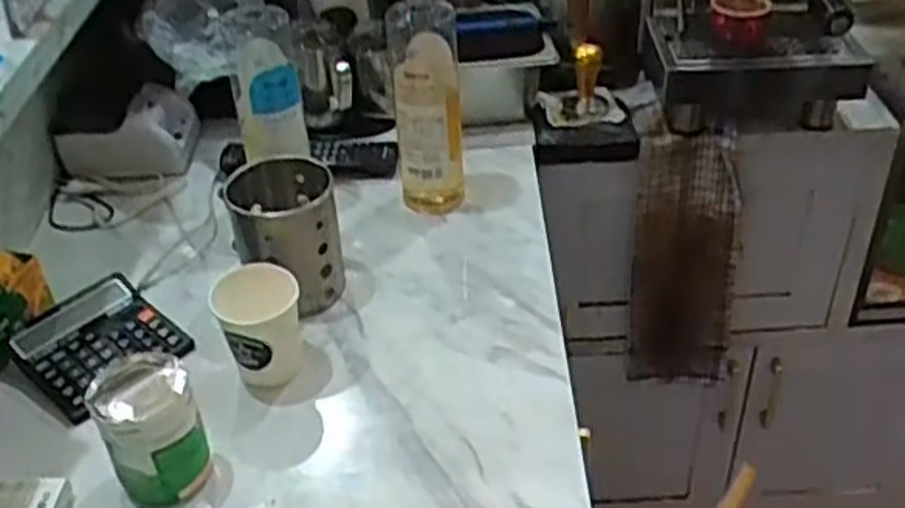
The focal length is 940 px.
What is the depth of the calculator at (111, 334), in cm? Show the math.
Edge pixels: (36, 386), (157, 308)
Physical span ≈ 13.6 cm
Apparent span = √((157 - 36)² + (386 - 308)²) = 144 px
Distance = focal length × physical span / apparent span = 940 × 13.6 / 144 = 88.8 cm
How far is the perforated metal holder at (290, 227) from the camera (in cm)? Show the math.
Edge pixels: (300, 156), (300, 317)
Physical span ≈ 15.7 cm
Apparent span = 317 - 156 = 161 px
Distance = focal length × physical span / apparent span = 940 × 15.7 / 161 = 91.7 cm
